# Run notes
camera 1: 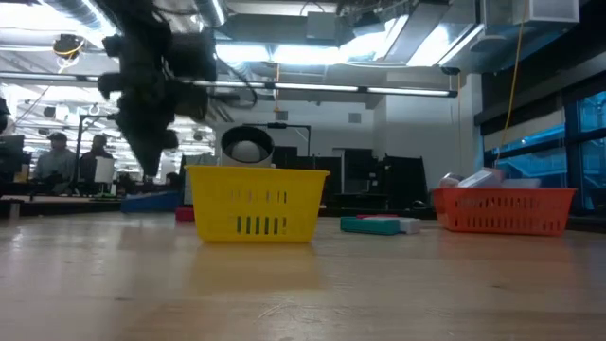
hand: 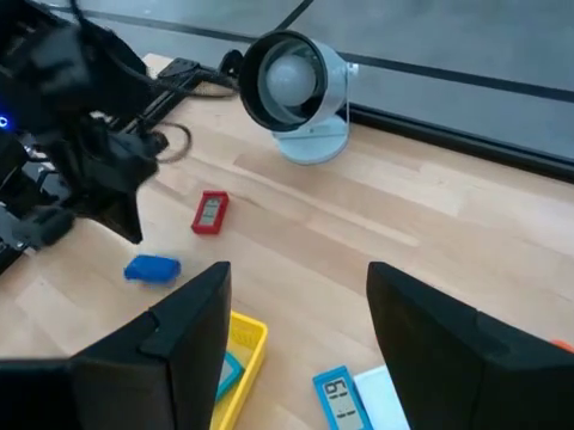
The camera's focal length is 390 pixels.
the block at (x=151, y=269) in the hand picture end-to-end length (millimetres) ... 72
